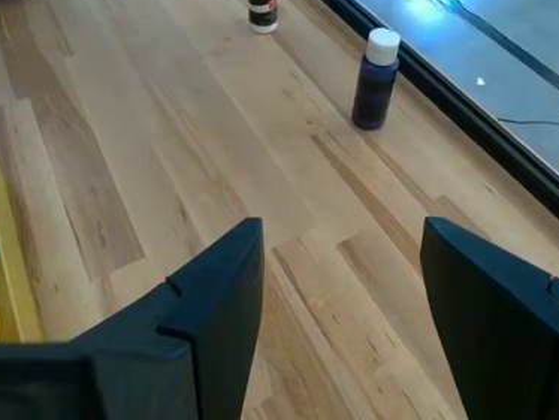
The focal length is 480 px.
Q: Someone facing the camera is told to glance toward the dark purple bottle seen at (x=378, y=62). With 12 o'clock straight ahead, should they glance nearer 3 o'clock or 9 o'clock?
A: 9 o'clock
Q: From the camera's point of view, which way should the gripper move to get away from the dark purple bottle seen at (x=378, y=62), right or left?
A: left
